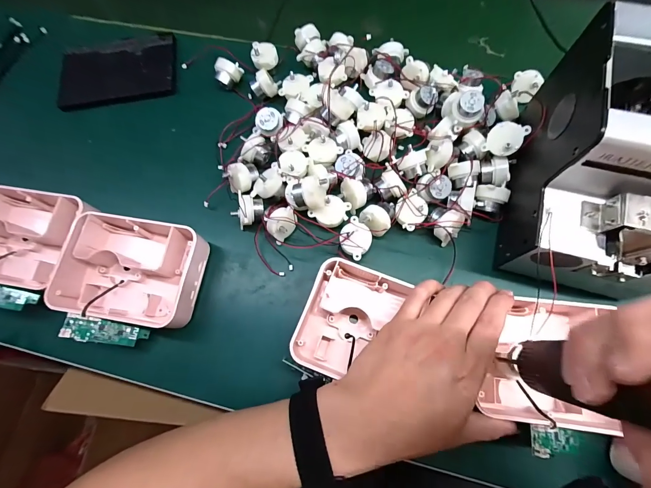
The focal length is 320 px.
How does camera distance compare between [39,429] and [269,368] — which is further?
[39,429]

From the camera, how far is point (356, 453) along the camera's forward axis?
209 mm

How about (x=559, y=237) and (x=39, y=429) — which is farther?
(x=39, y=429)

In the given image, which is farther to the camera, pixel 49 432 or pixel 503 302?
pixel 49 432

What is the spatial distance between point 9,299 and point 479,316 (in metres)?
0.43

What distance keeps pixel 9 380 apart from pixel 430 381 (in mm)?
874

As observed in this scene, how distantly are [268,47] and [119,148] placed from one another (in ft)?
0.74

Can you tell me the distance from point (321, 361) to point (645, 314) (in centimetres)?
23.9

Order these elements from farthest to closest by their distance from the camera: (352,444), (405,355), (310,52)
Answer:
(310,52), (405,355), (352,444)

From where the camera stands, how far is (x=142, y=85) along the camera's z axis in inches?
16.33

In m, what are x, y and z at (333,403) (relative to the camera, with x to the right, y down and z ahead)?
(0.006, 0.113, 0.229)

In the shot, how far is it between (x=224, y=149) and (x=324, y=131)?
0.12 meters

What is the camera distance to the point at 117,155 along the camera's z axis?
40.5 cm

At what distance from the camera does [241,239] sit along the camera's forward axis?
0.36 meters

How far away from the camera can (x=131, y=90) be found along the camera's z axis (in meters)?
0.41

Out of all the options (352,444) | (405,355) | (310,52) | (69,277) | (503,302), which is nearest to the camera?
(352,444)

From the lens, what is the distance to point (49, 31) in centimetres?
45.1

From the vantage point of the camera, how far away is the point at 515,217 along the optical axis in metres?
0.32

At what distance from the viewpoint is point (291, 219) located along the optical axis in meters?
0.32

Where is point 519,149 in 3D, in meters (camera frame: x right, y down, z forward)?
(0.189, -0.093, 0.316)

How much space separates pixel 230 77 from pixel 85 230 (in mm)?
237

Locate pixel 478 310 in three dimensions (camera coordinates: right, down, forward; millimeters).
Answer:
(121, 53, 256)

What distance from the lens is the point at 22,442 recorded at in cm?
75.8
